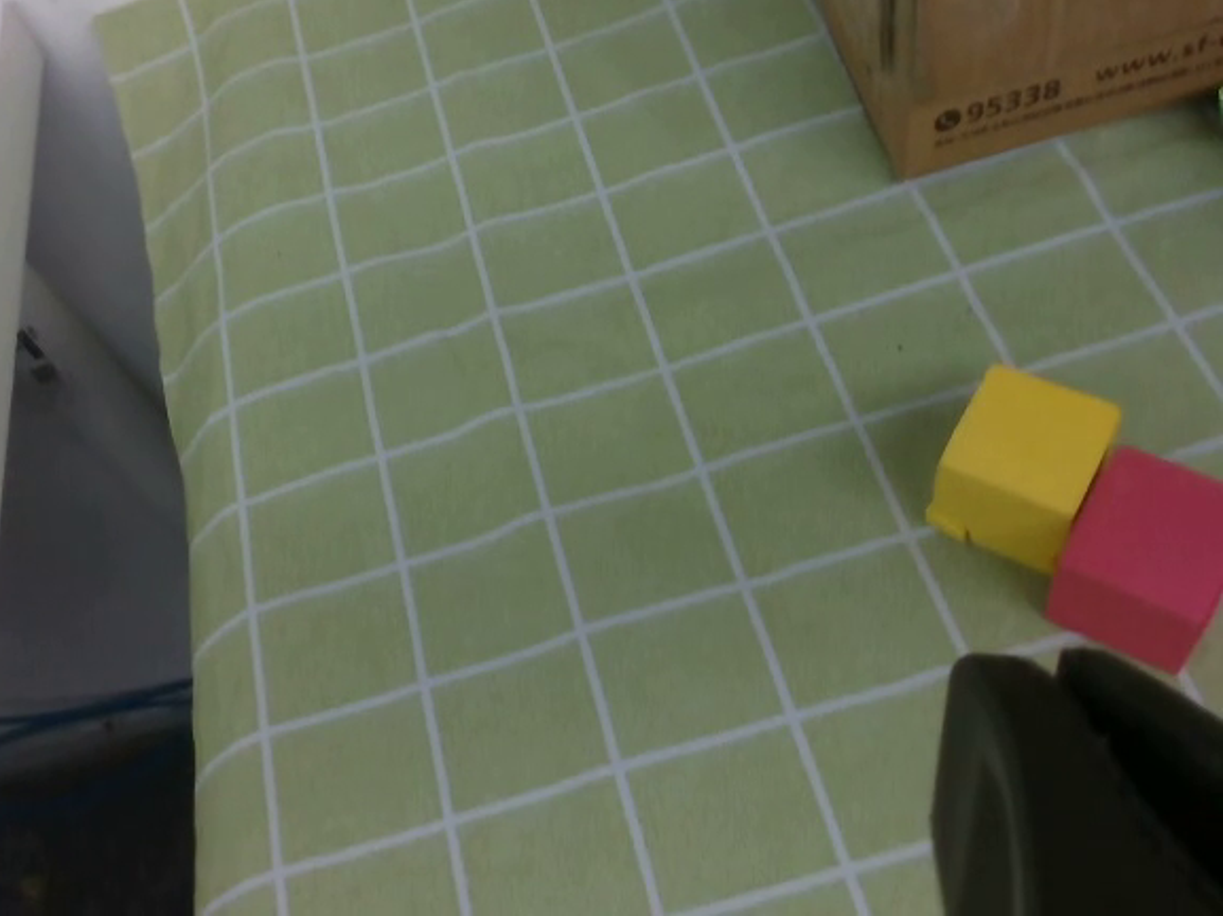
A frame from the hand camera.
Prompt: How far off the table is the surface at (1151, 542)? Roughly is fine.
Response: 4 cm

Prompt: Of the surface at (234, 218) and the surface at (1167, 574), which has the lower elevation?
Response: The surface at (234, 218)

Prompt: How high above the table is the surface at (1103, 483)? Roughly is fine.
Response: 4 cm

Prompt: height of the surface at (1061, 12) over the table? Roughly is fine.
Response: 6 cm

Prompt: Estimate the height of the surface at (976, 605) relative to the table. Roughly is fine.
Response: 0 cm

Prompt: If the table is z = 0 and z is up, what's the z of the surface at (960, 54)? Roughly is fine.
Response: 6 cm

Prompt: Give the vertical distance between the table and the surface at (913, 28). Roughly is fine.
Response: 7 cm

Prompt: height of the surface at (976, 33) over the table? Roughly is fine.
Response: 6 cm

